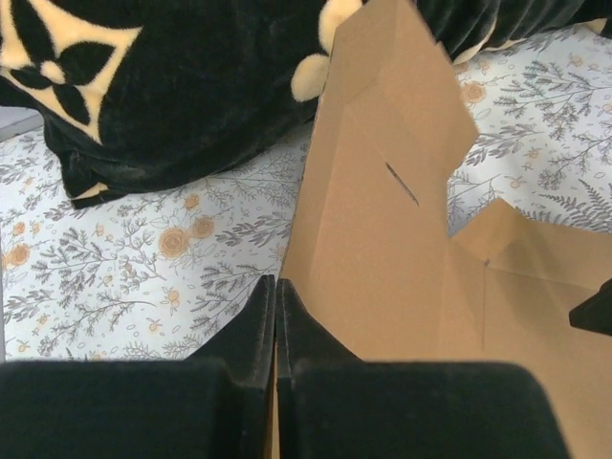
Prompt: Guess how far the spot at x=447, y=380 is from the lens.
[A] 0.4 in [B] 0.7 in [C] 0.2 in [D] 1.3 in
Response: D

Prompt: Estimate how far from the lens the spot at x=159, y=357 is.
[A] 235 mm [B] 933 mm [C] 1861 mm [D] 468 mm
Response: D

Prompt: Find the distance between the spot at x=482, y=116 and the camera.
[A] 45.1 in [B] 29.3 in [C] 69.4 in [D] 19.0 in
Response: D

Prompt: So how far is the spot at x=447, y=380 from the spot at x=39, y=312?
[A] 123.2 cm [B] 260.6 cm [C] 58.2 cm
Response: C

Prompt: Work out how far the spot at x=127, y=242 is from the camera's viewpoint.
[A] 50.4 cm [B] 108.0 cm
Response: A

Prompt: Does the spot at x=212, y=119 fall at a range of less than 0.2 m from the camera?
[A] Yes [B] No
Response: B

